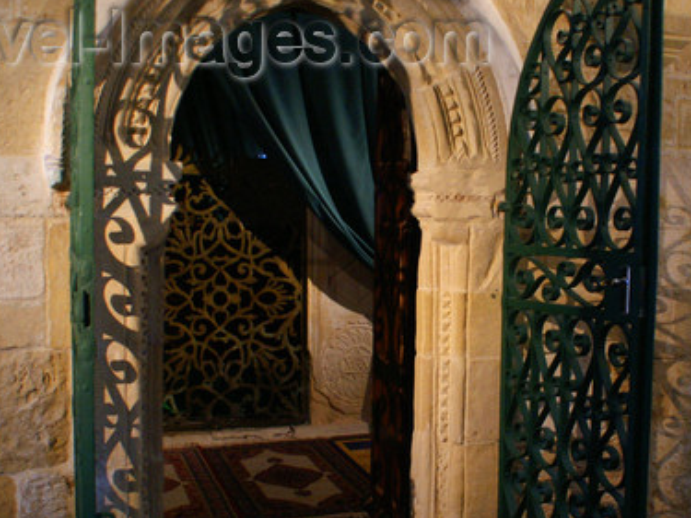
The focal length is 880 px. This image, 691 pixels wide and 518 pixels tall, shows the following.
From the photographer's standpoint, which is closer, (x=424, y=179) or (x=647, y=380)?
(x=647, y=380)

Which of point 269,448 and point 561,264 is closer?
point 561,264

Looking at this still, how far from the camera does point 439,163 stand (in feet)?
10.1

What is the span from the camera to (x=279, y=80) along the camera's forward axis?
4718 millimetres

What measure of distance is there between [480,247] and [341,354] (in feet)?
9.77

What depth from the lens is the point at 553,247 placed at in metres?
2.72

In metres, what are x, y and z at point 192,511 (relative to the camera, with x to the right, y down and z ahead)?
(-0.71, 1.18, 4.20)

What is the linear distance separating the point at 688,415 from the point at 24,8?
2707 mm

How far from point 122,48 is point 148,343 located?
2.91ft

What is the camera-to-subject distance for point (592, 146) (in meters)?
2.56

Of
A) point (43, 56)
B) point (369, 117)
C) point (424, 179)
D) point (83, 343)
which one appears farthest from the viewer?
point (369, 117)

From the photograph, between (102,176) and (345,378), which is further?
(345,378)

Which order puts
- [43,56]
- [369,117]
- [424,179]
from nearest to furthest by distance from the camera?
[43,56] → [424,179] → [369,117]

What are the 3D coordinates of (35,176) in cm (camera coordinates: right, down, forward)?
(-88, -24, 263)

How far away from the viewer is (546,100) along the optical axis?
2.80 meters

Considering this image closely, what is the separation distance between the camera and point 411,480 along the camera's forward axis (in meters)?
3.22

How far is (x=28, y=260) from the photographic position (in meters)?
2.64

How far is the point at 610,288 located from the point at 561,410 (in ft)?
1.50

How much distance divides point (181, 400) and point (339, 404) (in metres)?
1.02

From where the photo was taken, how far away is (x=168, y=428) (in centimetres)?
566

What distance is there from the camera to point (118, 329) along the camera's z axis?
2.72 meters

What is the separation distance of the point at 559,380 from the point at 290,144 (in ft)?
8.45

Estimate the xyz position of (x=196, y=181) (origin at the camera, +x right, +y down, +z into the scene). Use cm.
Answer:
(-95, -49, 580)
